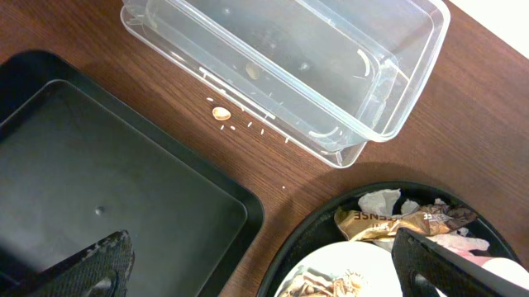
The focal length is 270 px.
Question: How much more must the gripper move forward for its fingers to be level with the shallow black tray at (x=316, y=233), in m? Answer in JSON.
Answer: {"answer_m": 0.156}

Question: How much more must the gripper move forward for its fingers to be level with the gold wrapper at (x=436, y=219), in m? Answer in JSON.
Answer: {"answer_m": 0.152}

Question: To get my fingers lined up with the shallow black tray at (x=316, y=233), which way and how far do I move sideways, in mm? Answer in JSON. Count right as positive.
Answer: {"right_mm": 58}

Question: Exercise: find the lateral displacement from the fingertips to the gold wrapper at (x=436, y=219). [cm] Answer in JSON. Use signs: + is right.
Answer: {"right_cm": 18.3}

